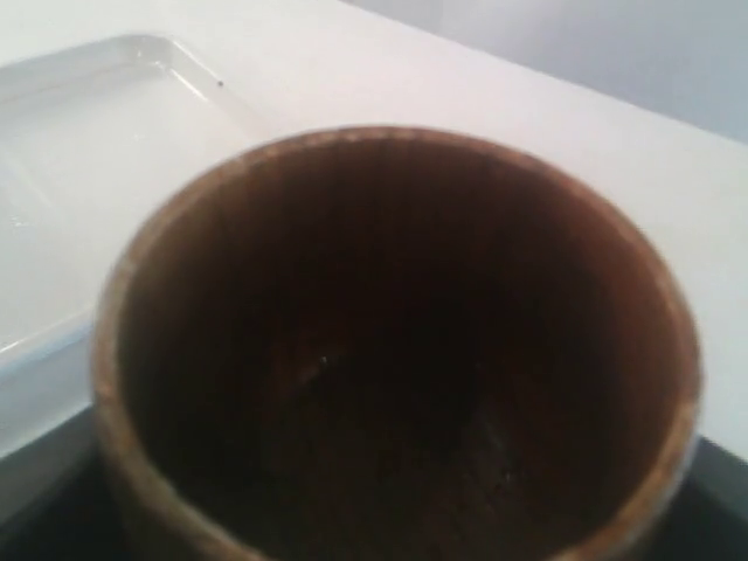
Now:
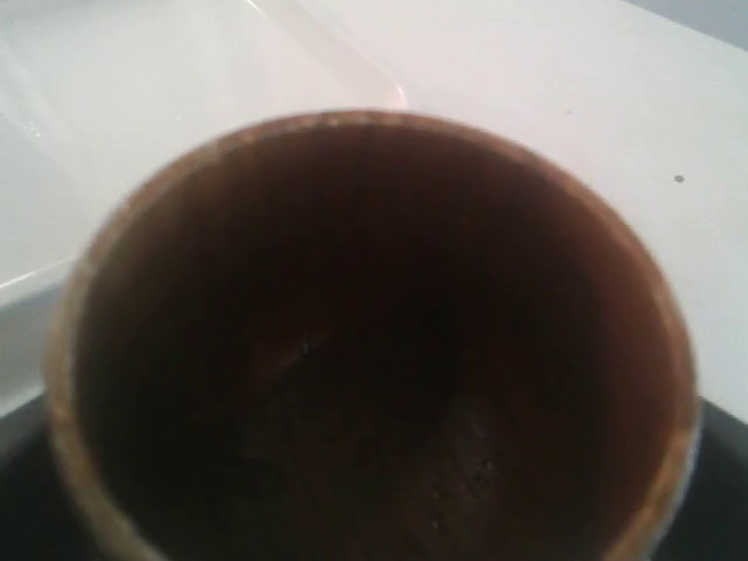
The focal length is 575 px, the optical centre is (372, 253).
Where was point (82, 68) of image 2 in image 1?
[61, 163]
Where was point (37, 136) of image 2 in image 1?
[23, 227]
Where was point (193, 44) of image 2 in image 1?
[159, 134]
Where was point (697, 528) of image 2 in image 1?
on the gripper
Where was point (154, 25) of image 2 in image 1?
[125, 118]
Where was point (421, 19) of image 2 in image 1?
[360, 95]
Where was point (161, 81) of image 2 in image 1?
[131, 169]
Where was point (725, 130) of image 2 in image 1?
[623, 177]
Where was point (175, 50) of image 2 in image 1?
[143, 141]
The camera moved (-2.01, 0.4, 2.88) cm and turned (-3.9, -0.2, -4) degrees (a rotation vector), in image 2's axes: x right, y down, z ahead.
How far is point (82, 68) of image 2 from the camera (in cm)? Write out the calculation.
In image 1: (61, 163)
Lens distortion: small
Without the rotation = (61, 163) rotated by (3.9, 0.2, 4) degrees = (68, 101)
Parallax in y = 101 - 68 = 33 px
Pixels from centre = 101 - 253 = -152 px
Depth = (focal length * move down - pixels from centre * move ahead) / parallax = (575 * 0.4 - (-152) * 2.88) / 33 = (230 - (-437.76)) / 33 = 667.76 / 33 = 20.2 cm
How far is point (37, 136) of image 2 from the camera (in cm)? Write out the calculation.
In image 1: (23, 227)
Lens distortion: small
Without the rotation = (23, 227) rotated by (3.9, 0.2, 4) degrees = (27, 163)
Parallax in y = 163 - 136 = 27 px
Pixels from centre = 163 - 253 = -90 px
Depth = (focal length * move down - pixels from centre * move ahead) / parallax = (575 * 0.4 - (-90) * 2.88) / 27 = (230 - (-259.2)) / 27 = 489.2 / 27 = 18.1 cm
